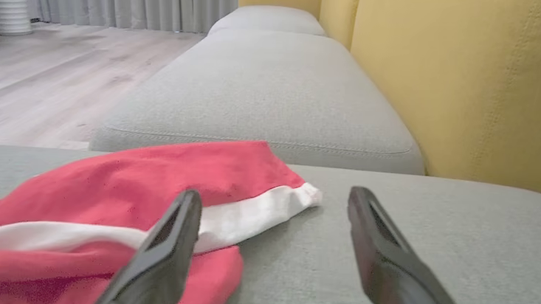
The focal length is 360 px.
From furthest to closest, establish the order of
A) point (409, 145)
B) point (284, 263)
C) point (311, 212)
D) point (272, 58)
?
point (272, 58)
point (409, 145)
point (311, 212)
point (284, 263)

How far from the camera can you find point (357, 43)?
1353 mm

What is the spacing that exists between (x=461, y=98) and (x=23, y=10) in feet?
10.988

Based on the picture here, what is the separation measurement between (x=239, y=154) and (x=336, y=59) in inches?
33.11

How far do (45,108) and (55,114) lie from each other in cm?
9.4

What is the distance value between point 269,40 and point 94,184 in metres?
1.062

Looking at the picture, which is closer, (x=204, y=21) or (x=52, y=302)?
(x=52, y=302)

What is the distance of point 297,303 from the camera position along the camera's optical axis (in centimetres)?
22.1

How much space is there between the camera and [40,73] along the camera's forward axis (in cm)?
196.2

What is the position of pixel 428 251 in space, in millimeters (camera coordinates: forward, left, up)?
(283, -125, -79)

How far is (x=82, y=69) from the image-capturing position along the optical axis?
6.817 ft

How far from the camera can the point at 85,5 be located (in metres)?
3.438

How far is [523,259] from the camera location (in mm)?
288

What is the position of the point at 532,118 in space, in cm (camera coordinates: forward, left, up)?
(48.6, -35.2, 4.5)

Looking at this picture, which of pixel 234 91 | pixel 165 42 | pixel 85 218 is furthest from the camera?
pixel 165 42

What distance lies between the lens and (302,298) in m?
0.225

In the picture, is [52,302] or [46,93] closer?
[52,302]

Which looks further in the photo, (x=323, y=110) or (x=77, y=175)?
(x=323, y=110)

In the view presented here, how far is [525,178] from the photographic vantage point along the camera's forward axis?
0.519 metres

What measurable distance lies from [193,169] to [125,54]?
2.523 meters

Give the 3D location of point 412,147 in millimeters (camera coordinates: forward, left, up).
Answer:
(604, -235, 8)

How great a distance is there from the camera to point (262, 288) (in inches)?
8.98

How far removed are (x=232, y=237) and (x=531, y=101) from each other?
463 millimetres
